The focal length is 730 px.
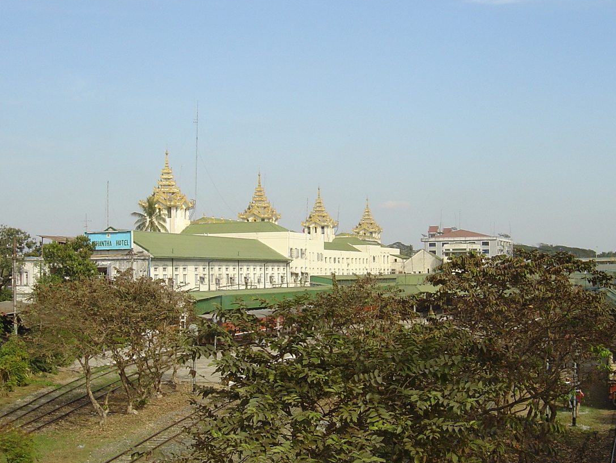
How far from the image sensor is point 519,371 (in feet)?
36.1

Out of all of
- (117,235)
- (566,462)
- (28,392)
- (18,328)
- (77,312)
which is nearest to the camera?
(566,462)

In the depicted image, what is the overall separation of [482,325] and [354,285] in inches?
541

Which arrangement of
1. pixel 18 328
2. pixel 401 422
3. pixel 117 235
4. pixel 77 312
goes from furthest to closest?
pixel 117 235, pixel 18 328, pixel 77 312, pixel 401 422

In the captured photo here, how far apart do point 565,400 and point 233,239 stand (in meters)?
54.5

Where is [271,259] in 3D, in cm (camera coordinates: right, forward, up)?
(-352, 6945, -268)

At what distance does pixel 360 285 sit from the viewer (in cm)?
2310

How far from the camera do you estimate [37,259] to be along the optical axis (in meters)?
54.2

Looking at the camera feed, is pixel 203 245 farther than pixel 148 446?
Yes

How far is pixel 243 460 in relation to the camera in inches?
274

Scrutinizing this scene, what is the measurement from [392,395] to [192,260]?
50.0 meters

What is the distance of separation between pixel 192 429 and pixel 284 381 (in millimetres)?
13613

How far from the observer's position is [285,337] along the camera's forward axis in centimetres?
831

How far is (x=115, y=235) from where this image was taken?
2061 inches

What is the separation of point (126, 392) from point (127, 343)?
1.60 metres

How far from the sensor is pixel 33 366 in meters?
30.2

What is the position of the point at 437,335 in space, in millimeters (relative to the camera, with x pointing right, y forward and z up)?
(1597, 9127, -1282)

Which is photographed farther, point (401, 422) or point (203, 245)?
point (203, 245)

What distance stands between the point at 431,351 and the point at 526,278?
4.37 meters

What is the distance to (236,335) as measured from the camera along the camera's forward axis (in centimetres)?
1081

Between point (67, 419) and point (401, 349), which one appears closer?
point (401, 349)

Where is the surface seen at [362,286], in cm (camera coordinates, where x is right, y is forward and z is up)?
(167, 2257, -168)

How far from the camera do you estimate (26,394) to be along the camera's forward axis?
27.4 m
